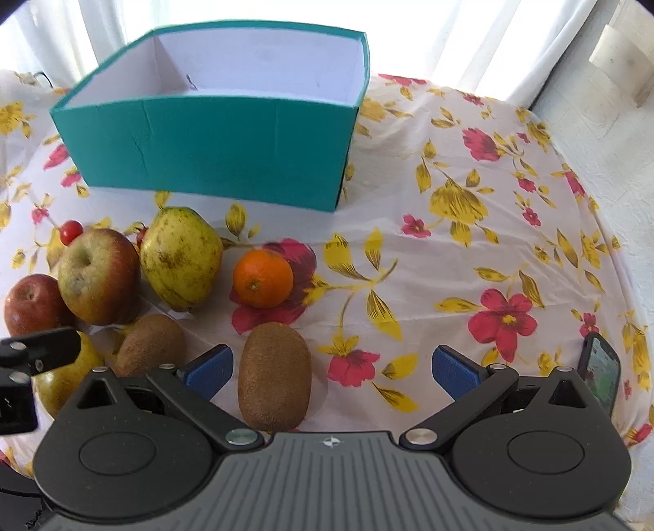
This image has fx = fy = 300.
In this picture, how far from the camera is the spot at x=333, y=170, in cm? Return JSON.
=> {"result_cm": 22.2}
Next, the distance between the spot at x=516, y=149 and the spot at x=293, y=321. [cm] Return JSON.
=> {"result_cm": 42.9}
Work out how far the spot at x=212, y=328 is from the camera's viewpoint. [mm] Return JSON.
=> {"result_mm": 206}
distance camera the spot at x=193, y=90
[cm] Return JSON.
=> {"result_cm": 34.5}
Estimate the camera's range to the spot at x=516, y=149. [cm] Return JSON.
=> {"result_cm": 38.5}
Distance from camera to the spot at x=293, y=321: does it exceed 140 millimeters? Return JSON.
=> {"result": true}
